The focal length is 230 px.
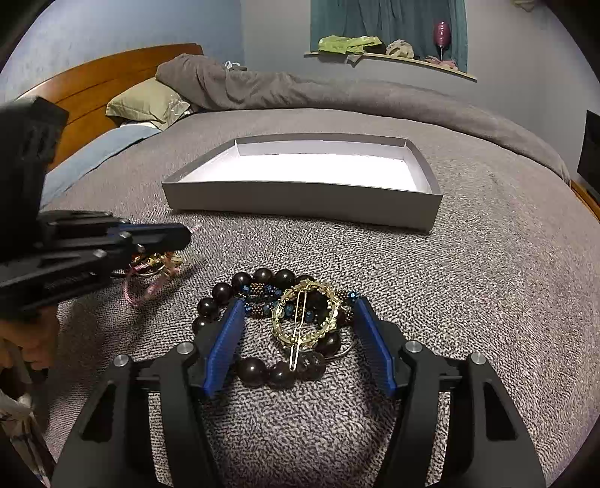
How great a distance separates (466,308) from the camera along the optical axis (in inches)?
4.74

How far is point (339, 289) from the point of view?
145mm

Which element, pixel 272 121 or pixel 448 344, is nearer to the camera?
pixel 448 344

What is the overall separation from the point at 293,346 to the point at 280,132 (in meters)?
0.502

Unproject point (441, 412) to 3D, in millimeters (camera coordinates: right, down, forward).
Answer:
(73, 84, 76)

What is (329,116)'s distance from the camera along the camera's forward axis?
600mm

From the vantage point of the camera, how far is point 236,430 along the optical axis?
82 mm

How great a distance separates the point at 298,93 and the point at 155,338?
848 mm

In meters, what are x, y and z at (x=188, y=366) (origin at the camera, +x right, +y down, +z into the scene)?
(-0.038, 0.042, 0.066)

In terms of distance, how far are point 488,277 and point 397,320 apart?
0.315 ft

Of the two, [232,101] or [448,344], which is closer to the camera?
[448,344]

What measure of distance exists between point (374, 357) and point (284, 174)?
26.0cm

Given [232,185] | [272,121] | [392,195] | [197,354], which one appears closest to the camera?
[197,354]

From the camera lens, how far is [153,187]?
0.322 metres

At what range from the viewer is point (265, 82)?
0.761 m

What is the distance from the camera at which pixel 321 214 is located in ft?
0.653

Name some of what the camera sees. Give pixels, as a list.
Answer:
- dark bead bracelet [259, 370]

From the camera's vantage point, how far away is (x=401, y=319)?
12.4 cm
